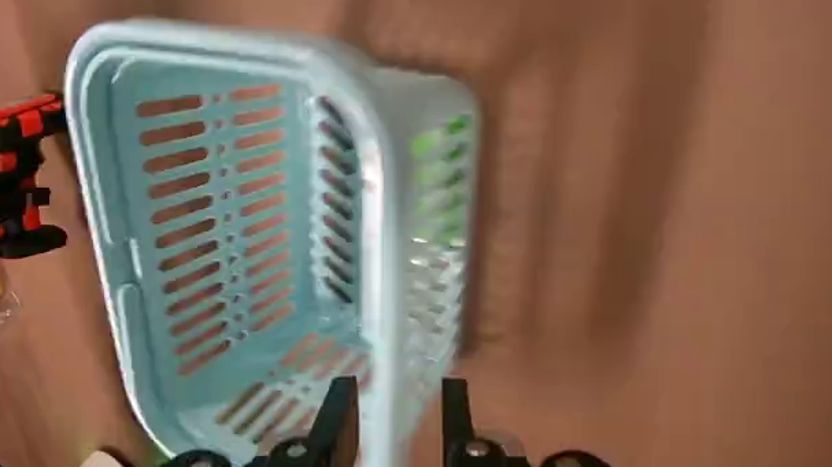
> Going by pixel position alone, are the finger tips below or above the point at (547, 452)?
above
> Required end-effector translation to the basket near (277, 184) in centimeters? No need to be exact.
left: 12 cm, up: 5 cm, forward: 31 cm
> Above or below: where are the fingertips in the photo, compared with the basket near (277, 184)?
below
